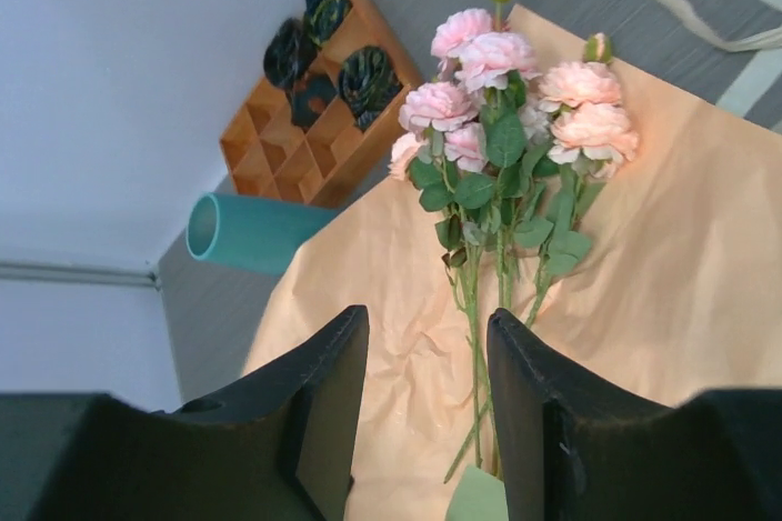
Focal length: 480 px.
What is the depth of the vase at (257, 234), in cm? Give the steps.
True size ≈ 12.1 cm
Edge pixels: (188, 222), (304, 242)
Size in pixels = sqrt((304 - 188)^2 + (242 - 222)^2) = 118 px
Distance = focal length * true size / size in pixels = 480 * 12.1 / 118 = 49.2 cm
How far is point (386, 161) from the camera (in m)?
0.631
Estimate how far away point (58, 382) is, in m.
0.842
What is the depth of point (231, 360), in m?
0.808
